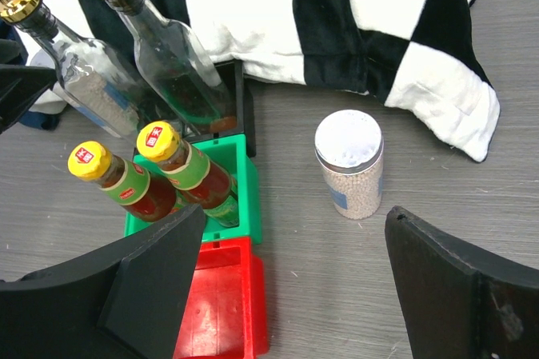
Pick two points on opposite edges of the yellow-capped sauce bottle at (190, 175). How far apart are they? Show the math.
Physical span ~ 4.1 cm
Endpoints: (179, 190), (207, 155)
Apparent span = sqrt((207 - 179)**2 + (190 - 155)**2) = 45 px
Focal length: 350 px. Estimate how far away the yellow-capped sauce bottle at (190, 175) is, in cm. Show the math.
Distance = focal length * physical span / apparent span = 350 * 4.1 / 45 = 31.9 cm
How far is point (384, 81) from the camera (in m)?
0.38
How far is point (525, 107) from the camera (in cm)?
42.6
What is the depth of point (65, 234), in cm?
48.6
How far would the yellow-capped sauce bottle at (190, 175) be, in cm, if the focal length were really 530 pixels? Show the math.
Distance = focal length * physical span / apparent span = 530 * 4.1 / 45 = 48.3 cm
